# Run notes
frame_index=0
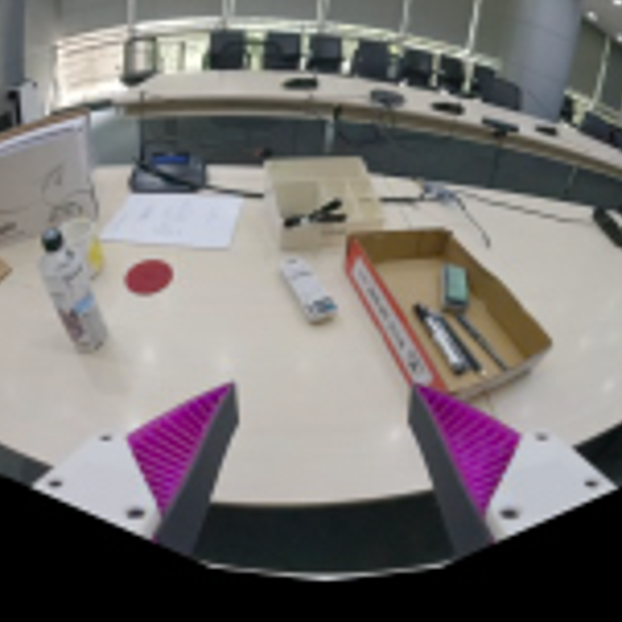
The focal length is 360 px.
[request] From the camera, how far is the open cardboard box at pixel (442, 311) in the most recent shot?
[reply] 60.7 cm
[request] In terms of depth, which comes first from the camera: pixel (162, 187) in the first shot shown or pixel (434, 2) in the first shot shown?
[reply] pixel (162, 187) in the first shot shown
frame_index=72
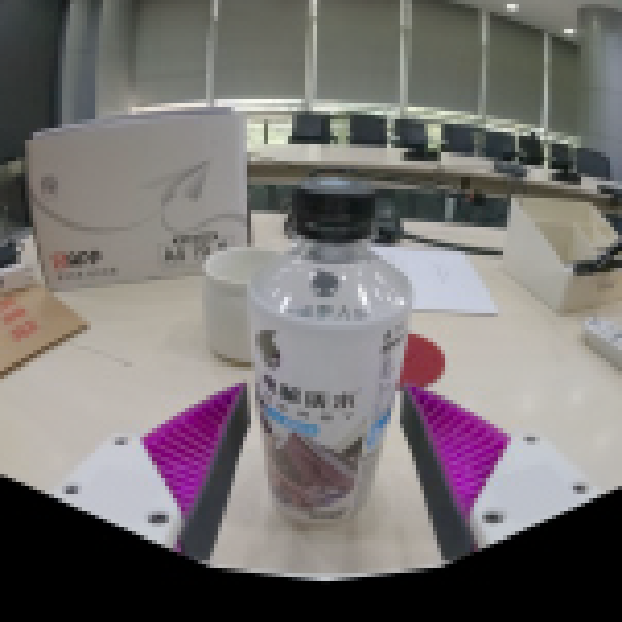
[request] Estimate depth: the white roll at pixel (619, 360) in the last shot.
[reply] 28.5 cm
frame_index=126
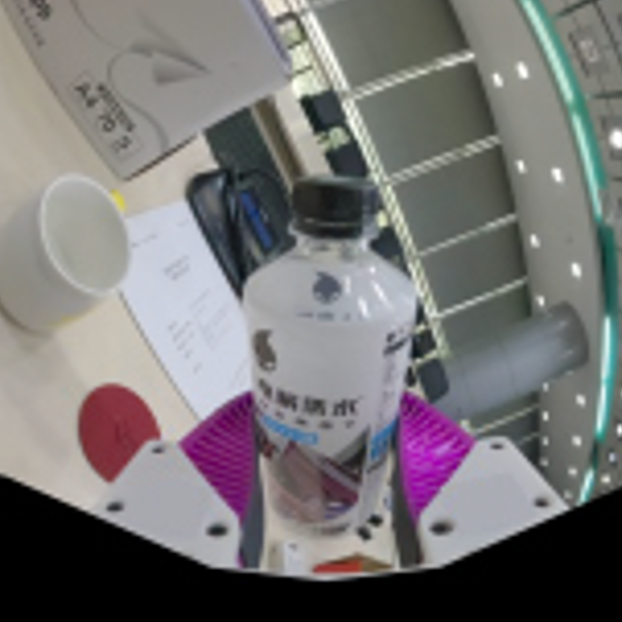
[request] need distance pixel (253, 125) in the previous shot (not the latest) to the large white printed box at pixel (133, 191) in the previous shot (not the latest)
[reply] 475.2 cm
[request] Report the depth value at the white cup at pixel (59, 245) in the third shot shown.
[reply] 22.7 cm
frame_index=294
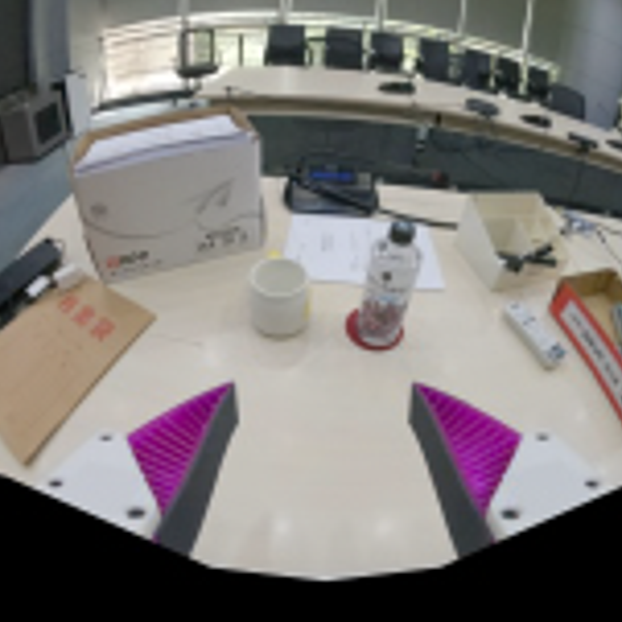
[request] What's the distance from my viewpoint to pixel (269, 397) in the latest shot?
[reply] 46.0 cm
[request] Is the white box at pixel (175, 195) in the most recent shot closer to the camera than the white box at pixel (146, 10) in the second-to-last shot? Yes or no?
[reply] no
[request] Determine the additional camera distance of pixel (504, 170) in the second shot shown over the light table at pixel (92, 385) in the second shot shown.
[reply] 132.0 cm
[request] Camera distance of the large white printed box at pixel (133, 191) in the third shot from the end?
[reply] 39.7 cm
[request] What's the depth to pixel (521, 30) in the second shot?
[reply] 371.4 cm
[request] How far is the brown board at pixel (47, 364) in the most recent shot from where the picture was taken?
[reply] 44.2 cm
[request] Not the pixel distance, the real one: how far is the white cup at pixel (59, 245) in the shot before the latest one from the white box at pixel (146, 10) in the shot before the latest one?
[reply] 21.2 cm
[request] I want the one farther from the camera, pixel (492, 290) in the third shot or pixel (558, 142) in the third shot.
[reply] pixel (492, 290) in the third shot
